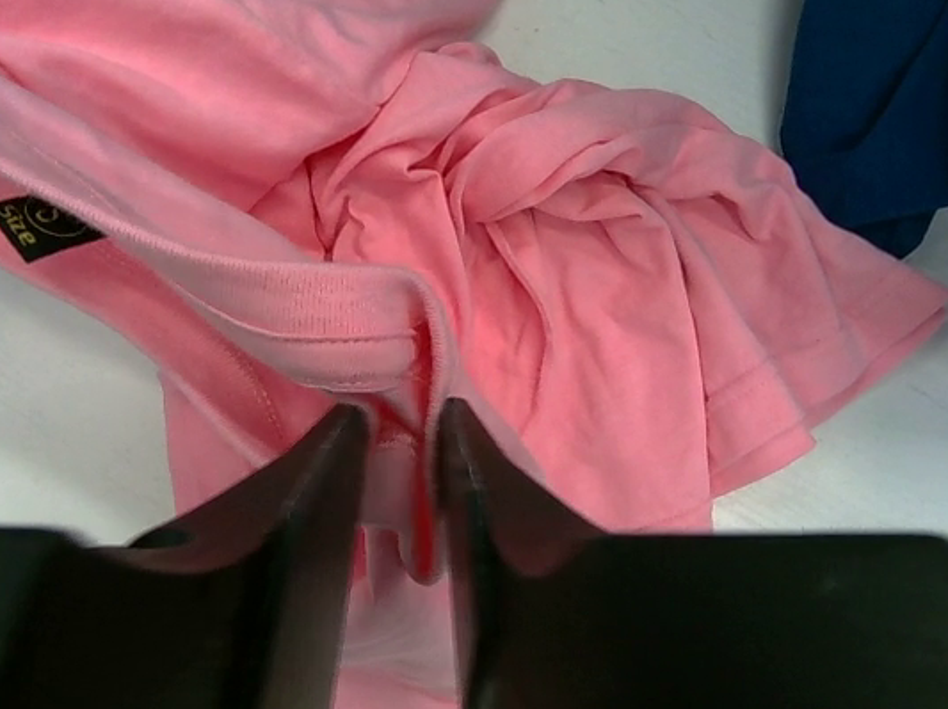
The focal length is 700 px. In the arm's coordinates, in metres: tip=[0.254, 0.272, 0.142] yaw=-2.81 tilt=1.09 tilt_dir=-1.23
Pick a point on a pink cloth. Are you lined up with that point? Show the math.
Pink cloth: pixel (347, 210)
Spot straight below the gripper: (403, 414)
Gap right in the picture ~ -0.027 m
Gap up in the picture ~ 0.083 m
Picture right, in the arm's axes = (cos(yaw), sin(yaw)) = (cos(-2.81), sin(-2.81)) = (-0.946, -0.326)
Picture up, in the arm's axes = (-sin(yaw), cos(yaw)) = (0.326, -0.946)
Move = gap right * picture right + gap up * picture up = -0.027 * (-0.946, -0.326) + 0.083 * (0.326, -0.946) = (0.053, -0.070) m
New position = tip + move = (0.254, 0.272) + (0.053, -0.070) = (0.307, 0.202) m
Distance to move = sqrt(0.053**2 + (-0.070)**2) = 0.088 m
Lined up (within 0.02 m)? 0.088 >= 0.02, so no
